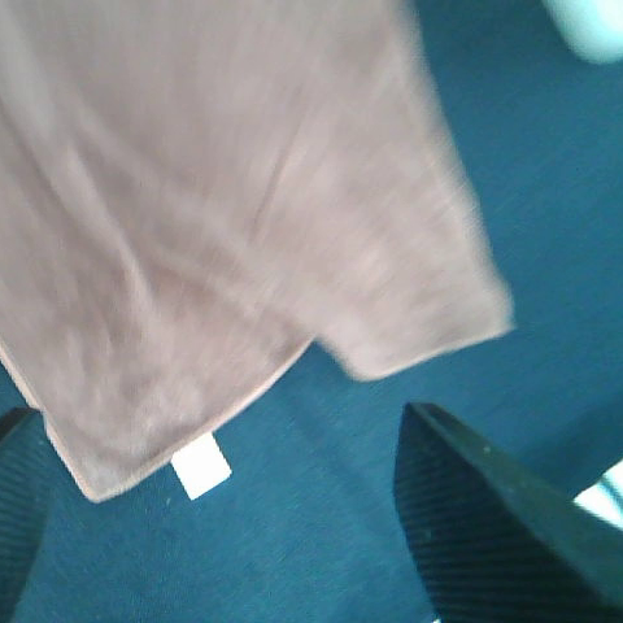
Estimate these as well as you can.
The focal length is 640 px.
Compared with the tag, is the towel at (171,219) down or up in the picture? Answer: up
Is the tag less than 0.06 m wide from edge to edge? True or false? Answer: true
Tell me which way the tag should move sideways to be centred in the frame. Answer: right
